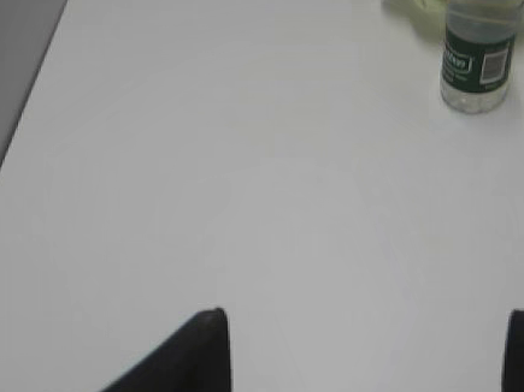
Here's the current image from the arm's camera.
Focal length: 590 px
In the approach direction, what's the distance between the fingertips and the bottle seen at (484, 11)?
36.1 cm

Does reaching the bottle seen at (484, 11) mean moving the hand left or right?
right

